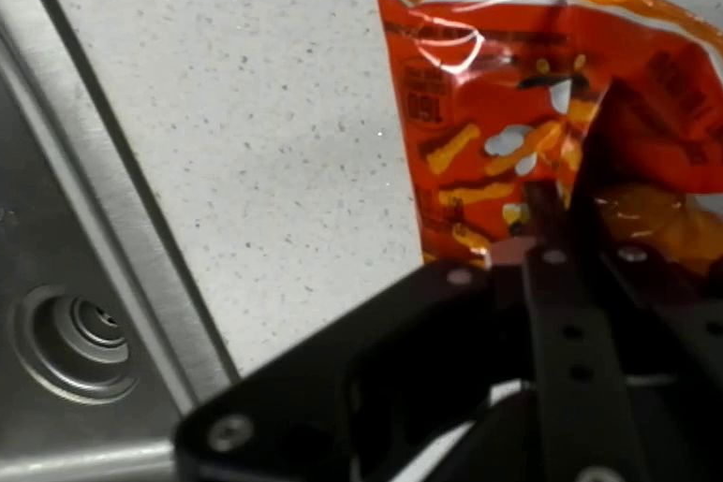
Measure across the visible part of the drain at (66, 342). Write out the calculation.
Actual size ≈ 11.2 cm
Edge pixels: (12, 316), (135, 377)
Size in the image = √((135 - 12)² + (377 - 316)²) = 137 px
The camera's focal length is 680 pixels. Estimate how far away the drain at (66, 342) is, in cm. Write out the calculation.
Depth = focal length · actual size / size in the image = 680 · 11.2 / 137 = 55.6 cm
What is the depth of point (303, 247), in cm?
34.1
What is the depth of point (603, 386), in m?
0.09
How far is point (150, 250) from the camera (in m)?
0.35
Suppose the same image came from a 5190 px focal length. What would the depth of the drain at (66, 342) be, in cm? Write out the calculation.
Depth = focal length · actual size / size in the image = 5190 · 11.2 / 137 = 424.3 cm
